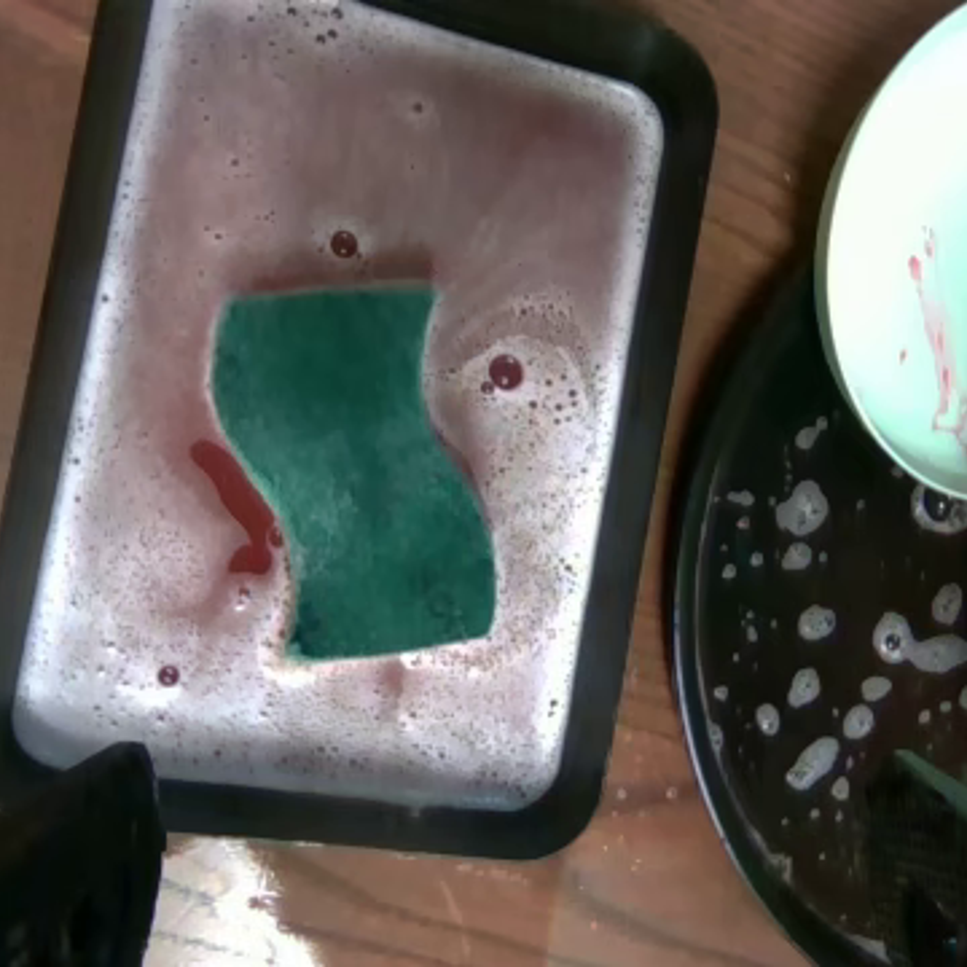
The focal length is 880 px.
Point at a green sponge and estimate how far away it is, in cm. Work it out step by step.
Location: (358, 471)
Opposite edges: (309, 292), (397, 652)
Apparent span = √((397 − 309)² + (652 − 292)²) = 371 px
Actual span ≈ 11.6 cm
Distance = focal length × actual span / apparent span = 880 × 11.6 / 371 = 27.5 cm
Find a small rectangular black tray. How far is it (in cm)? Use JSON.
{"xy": [49, 646], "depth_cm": 26.6}
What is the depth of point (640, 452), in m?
0.313
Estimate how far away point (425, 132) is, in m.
0.292
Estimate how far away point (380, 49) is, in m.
0.288
